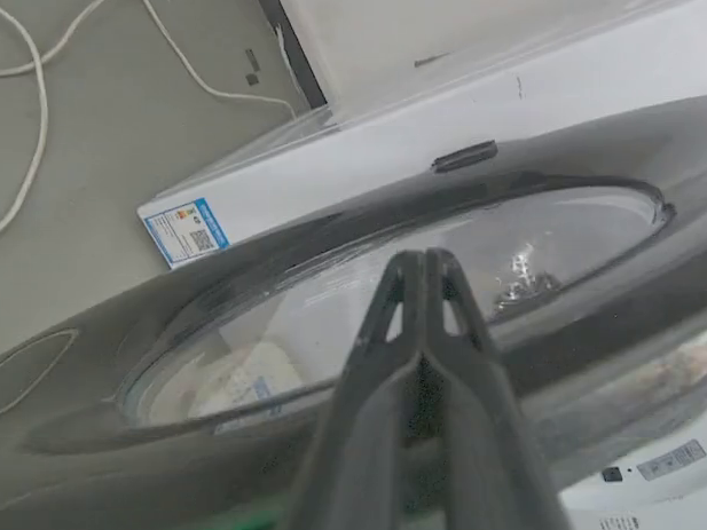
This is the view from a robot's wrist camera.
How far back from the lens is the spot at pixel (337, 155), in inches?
24.0 inches.

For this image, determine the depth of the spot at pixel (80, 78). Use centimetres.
75.2 centimetres.

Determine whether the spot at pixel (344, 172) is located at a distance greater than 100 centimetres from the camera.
No.

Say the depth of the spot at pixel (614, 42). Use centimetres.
44.9 centimetres.

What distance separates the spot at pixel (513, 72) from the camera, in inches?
19.7 inches.

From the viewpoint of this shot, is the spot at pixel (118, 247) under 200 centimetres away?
Yes.

